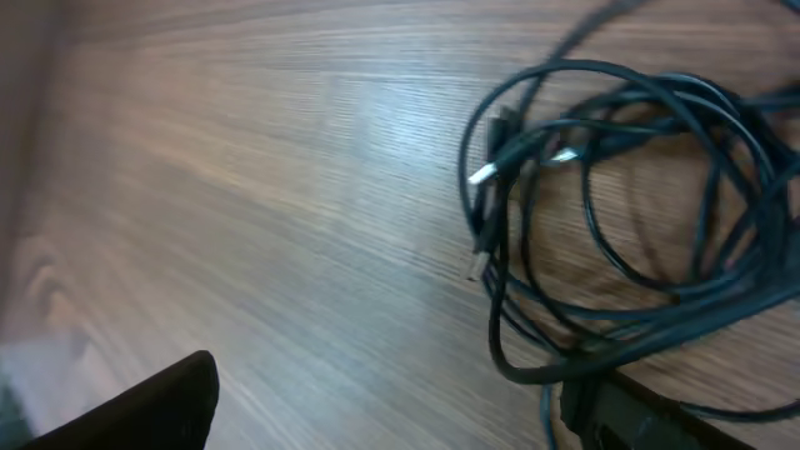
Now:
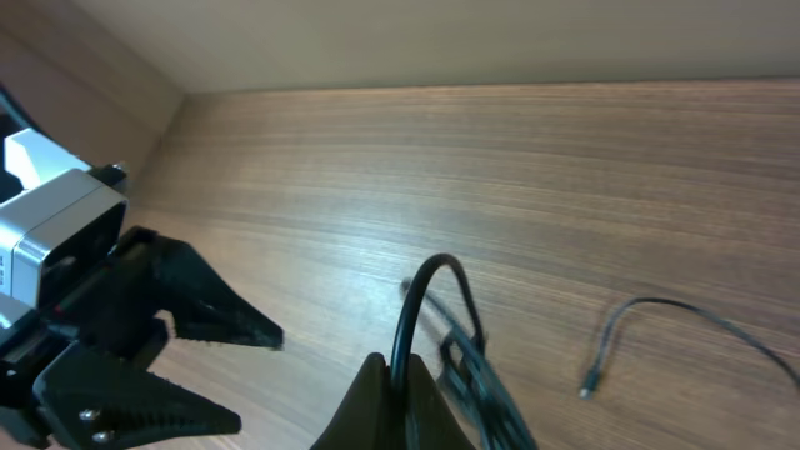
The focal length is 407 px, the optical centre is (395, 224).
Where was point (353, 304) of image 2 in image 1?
[334, 130]
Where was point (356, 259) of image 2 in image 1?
[335, 50]
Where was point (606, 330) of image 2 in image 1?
out of view
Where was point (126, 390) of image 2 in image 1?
moved
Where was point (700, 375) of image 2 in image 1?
out of view
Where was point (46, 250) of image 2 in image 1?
out of view
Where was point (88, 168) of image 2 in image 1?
moved
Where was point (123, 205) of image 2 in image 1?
moved
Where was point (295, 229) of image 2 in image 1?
[241, 22]
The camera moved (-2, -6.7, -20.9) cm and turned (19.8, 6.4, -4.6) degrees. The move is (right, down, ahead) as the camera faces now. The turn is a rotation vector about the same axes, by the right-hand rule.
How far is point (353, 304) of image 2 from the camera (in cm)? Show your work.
In image 1: (334, 130)
Lens distortion: small
Corrected for the turn = (334, 130) rotated by (-19.8, -6.4, 4.6) degrees = (290, 266)
Parallax in x = 290 − 353 = -63 px
Pixels from centre = 290 − 395 = -105 px
Depth = (focal length × move right − pixels from centre × move ahead) / parallax = (407 × (-2) − (-105) × (-20.9)) / (-63) = (-814 − 2194.5) / (-63) = -3008.5 / (-63) = 47.8 cm
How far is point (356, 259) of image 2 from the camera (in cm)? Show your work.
In image 1: (335, 50)
Lens distortion: small
Corrected for the turn = (335, 50) rotated by (-19.8, -6.4, 4.6) degrees = (302, 193)
Parallax in y = 193 − 259 = -66 px
Pixels from centre = 193 − 224 = -31 px
Depth = (focal length × move down − pixels from centre × move ahead) / parallax = (407 × (-6.7) − (-31) × (-20.9)) / (-66) = (-2726.9 − 647.9) / (-66) = -3374.8 / (-66) = 51.1 cm
